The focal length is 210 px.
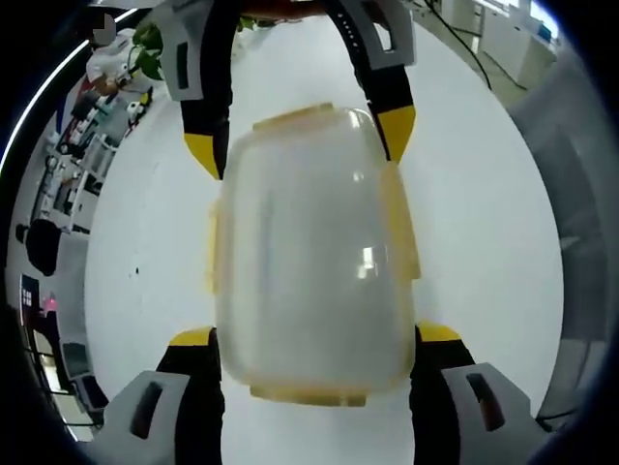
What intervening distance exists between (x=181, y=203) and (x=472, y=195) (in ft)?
1.111

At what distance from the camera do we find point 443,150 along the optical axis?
16.2cm

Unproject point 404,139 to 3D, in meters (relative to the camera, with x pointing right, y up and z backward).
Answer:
(0.049, 0.051, -0.096)

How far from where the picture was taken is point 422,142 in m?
0.170

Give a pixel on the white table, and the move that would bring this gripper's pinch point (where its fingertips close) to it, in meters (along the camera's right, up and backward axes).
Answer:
(484, 223), offset (0.153, 0.059, -0.012)

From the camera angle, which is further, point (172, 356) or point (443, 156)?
point (443, 156)

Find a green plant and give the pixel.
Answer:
(150, 44)

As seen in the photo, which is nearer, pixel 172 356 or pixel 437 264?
pixel 172 356

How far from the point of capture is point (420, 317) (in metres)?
0.134

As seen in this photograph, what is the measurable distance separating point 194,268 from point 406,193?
9.02 inches

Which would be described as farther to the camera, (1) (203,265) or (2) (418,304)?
(1) (203,265)

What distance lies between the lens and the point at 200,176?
0.778ft

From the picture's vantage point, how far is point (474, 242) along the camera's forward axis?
0.444 ft

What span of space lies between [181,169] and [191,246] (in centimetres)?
14.0

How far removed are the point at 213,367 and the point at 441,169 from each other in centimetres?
22.2

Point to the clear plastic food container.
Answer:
(309, 252)

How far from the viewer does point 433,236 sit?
0.483ft

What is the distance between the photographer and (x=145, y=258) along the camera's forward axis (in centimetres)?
23.6

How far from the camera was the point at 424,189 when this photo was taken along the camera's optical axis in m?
0.159

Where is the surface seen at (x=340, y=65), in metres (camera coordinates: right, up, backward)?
(0.041, 0.256, -0.235)
